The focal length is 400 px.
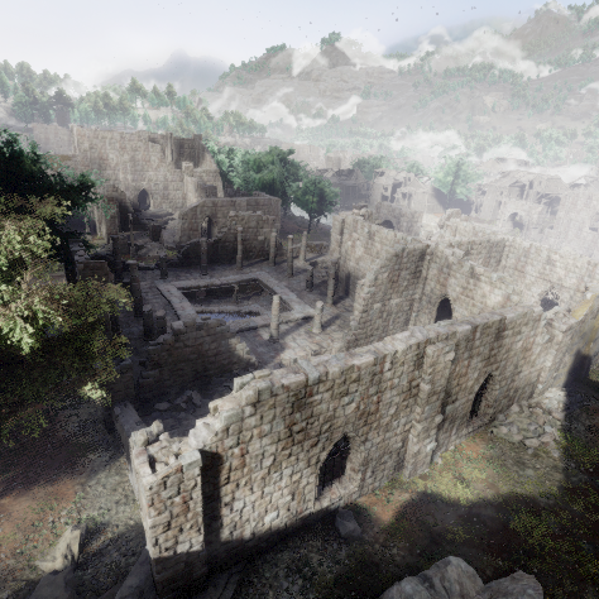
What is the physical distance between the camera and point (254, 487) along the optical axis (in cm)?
1226

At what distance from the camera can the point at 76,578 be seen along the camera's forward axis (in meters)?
13.4

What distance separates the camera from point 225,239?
40692mm

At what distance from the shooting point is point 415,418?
1543 cm

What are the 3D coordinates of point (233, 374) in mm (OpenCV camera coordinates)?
(-3478, 4083, 22358)

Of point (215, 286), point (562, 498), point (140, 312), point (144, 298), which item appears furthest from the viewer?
point (215, 286)

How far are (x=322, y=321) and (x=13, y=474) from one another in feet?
63.5

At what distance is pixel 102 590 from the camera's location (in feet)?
42.6

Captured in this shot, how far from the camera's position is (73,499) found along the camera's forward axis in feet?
53.0

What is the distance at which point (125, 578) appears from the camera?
13.2 meters

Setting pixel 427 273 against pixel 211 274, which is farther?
pixel 211 274

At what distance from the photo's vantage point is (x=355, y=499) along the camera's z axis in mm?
15634

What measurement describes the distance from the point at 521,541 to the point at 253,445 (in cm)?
1055

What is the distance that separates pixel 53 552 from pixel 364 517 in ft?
34.3

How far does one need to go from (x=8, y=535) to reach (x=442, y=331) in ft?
54.7

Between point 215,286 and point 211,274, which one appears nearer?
point 215,286

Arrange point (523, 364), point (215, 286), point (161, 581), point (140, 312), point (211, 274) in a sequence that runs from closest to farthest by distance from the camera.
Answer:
point (161, 581)
point (523, 364)
point (140, 312)
point (215, 286)
point (211, 274)

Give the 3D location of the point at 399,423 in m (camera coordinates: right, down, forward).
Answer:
(3.90, 4.78, 15.18)

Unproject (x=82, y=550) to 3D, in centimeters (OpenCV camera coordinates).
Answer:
(-711, 834, 1422)

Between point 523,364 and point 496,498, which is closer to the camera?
point 496,498

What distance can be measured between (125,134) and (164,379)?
52.8 m

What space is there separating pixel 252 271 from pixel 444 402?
26.5m

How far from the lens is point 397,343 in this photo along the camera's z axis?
538 inches
